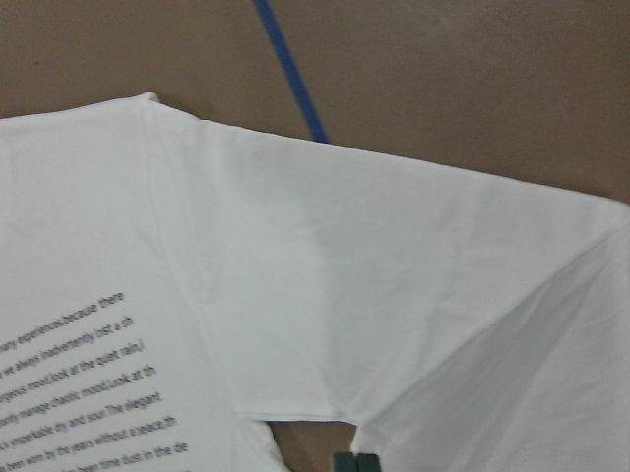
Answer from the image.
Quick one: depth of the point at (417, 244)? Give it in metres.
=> About 0.291m from the camera.
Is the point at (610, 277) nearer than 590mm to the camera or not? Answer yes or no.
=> Yes.
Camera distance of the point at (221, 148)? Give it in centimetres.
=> The depth is 32.7cm.
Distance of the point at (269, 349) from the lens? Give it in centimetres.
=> Roughly 32.8cm from the viewpoint.
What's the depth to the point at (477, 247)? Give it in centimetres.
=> Approximately 27.9cm.
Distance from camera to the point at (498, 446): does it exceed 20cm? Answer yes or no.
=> Yes.
